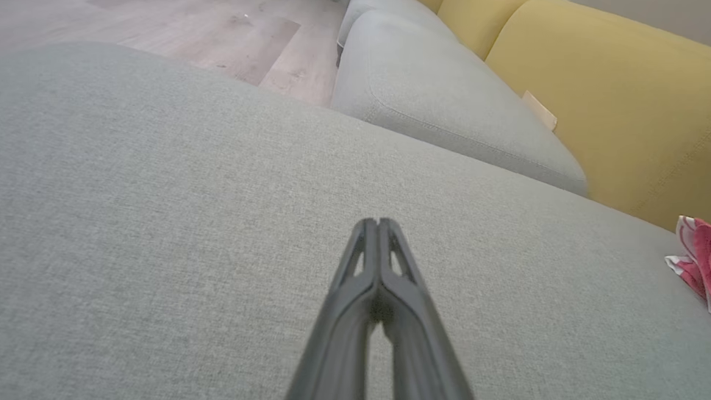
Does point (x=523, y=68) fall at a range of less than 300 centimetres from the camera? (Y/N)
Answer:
Y
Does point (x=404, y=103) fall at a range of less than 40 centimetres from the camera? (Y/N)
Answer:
N
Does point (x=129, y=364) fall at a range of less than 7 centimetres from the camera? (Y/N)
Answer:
N
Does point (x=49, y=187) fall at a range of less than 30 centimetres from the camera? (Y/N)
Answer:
Y
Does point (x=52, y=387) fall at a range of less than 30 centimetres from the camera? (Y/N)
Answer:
Y
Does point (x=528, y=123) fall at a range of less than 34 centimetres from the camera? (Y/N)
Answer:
N
